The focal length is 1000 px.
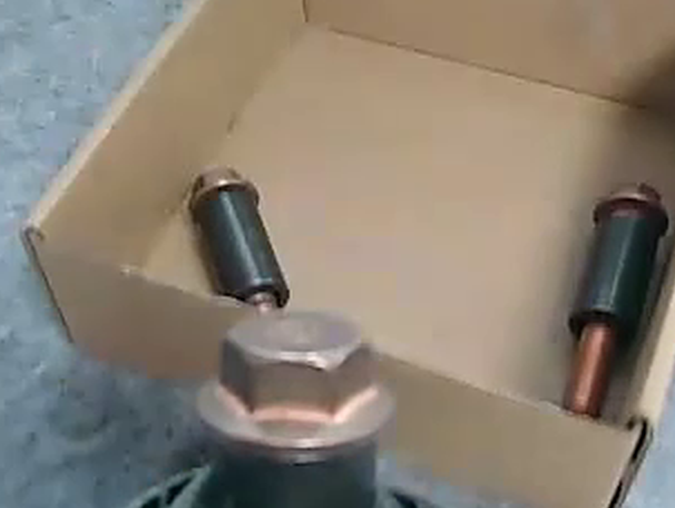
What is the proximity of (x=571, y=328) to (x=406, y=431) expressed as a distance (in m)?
0.059

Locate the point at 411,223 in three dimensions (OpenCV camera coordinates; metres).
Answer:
(0.022, -0.009, 0.300)

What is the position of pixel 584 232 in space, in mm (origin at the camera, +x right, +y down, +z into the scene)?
(73, -6, 296)

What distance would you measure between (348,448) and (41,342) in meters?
0.196

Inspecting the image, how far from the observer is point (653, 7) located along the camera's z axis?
29.9 cm

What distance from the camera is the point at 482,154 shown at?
0.317m

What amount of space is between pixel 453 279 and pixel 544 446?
8.0cm

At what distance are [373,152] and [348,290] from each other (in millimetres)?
55

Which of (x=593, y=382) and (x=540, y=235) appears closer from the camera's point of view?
(x=593, y=382)

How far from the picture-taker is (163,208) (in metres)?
0.296

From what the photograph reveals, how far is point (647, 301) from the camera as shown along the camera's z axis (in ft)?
0.870

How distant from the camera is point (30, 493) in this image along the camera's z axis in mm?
250

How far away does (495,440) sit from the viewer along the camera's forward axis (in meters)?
0.223

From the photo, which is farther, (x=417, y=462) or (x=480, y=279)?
(x=480, y=279)

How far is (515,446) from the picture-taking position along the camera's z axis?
0.221m

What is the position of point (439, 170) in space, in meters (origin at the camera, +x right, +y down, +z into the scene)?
(0.032, -0.026, 0.314)

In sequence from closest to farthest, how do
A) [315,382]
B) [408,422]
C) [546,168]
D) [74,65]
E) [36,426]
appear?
[315,382] < [408,422] < [36,426] < [546,168] < [74,65]

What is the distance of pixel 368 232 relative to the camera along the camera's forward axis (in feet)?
0.977

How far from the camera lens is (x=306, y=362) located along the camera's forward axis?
99 mm

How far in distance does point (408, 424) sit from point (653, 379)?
5.9 centimetres

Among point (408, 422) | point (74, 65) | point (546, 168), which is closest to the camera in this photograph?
point (408, 422)

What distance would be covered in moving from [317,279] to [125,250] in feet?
0.178

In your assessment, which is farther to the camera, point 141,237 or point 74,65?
point 74,65
